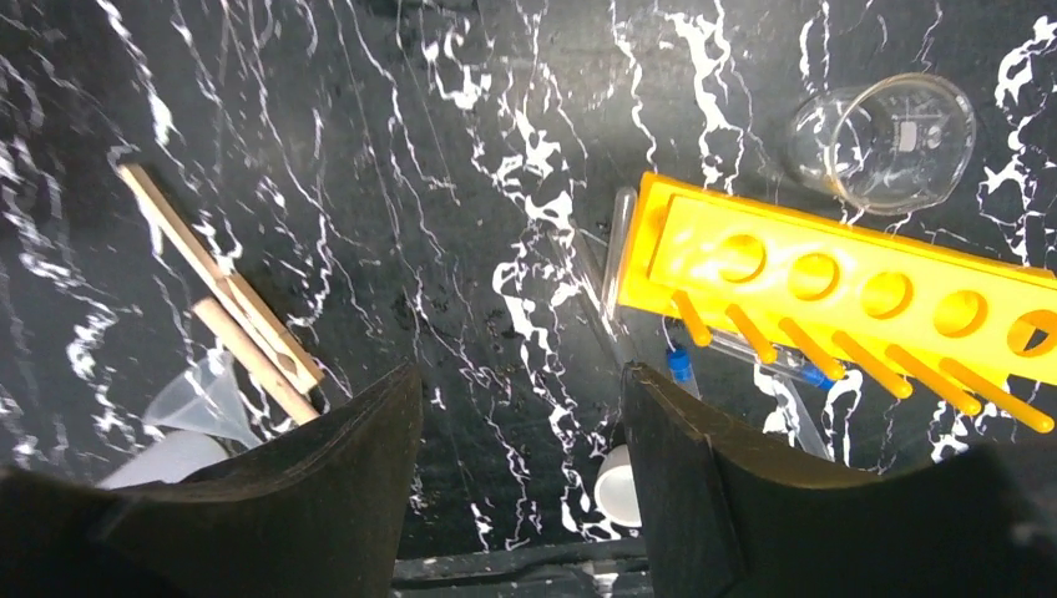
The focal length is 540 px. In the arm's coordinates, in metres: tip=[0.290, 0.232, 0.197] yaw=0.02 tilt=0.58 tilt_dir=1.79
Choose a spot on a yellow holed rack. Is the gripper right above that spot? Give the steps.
Yellow holed rack: at (900, 305)
Going straight down, the gripper lands at: (552, 241)
Error right in the picture ≈ 0.157 m
Error up in the picture ≈ -0.009 m
Picture right, in the arm's axes = (cos(yaw), sin(yaw)) = (cos(0.02), sin(0.02)) = (1.000, 0.020)
Picture up, in the arm's axes = (-sin(yaw), cos(yaw)) = (-0.020, 1.000)
Move = error right × picture right + error up × picture up = 0.157 × (1.000, 0.020) + (-0.009) × (-0.020, 1.000) = (0.157, -0.006) m
Goal = tip + move = (0.290, 0.232) + (0.157, -0.006) = (0.447, 0.226) m
Distance to move = √(0.157² + (-0.006)²) = 0.157 m
Lined up (within 0.02 m)? 0.157 ≥ 0.02, so no
